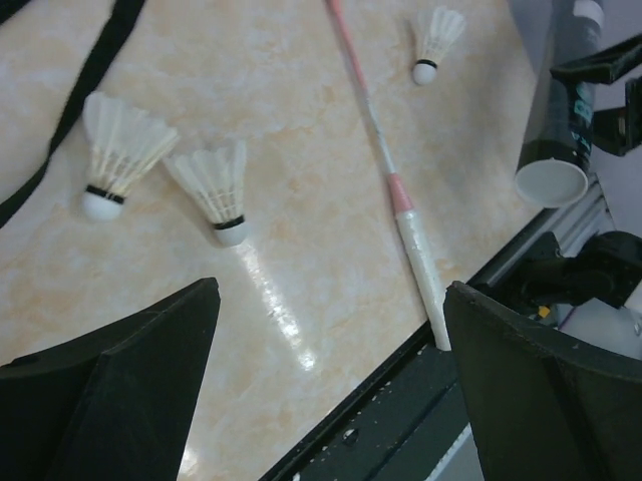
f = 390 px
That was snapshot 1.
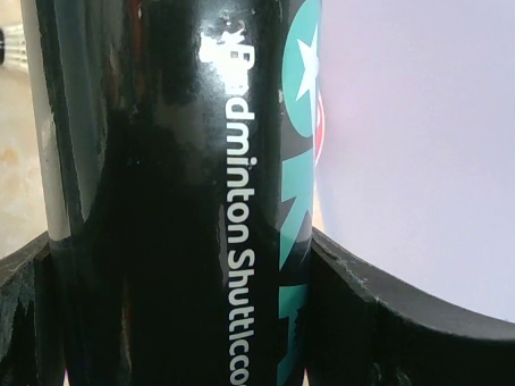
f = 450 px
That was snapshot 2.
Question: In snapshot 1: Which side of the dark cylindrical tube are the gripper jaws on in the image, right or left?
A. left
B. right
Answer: A. left

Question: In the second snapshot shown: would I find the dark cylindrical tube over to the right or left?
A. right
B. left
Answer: B. left

